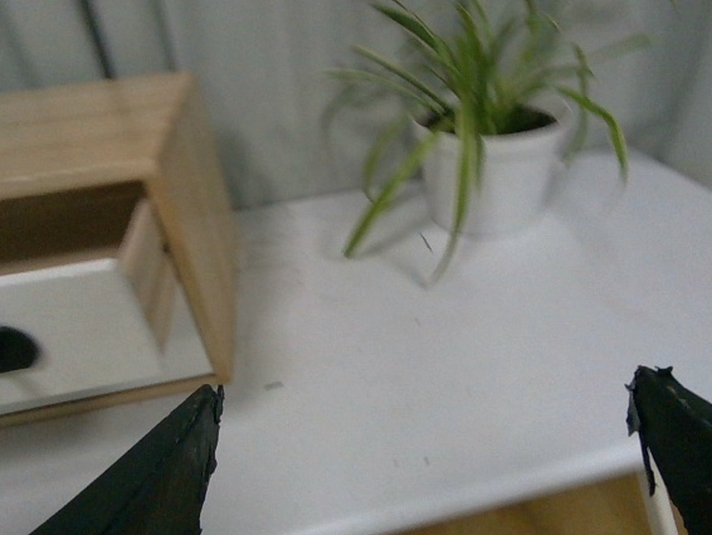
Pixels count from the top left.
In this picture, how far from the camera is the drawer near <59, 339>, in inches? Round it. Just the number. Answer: 10
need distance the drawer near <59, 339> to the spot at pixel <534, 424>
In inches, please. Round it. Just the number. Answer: 13
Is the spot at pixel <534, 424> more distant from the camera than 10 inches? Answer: Yes
